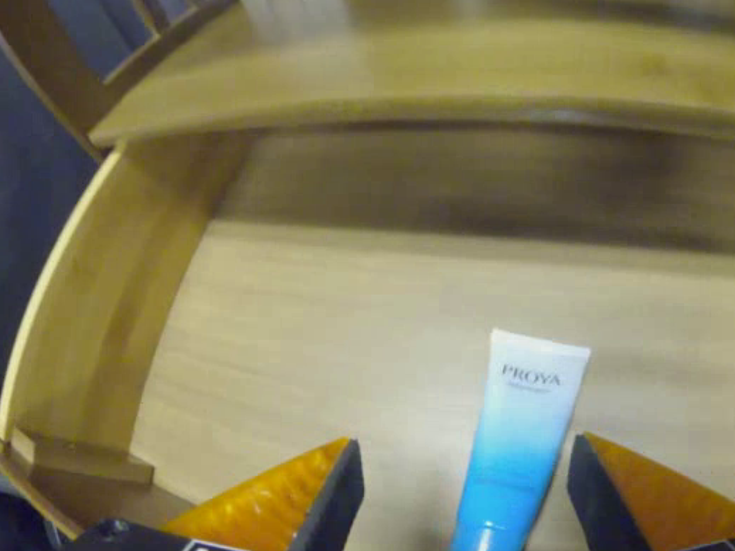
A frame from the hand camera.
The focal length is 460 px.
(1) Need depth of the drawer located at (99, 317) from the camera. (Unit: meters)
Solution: The depth is 0.248 meters.
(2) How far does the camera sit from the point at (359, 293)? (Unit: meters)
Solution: It's about 0.259 meters away.
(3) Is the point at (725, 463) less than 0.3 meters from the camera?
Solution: Yep.
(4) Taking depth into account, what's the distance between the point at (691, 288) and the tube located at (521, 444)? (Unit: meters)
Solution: Around 0.127 meters.
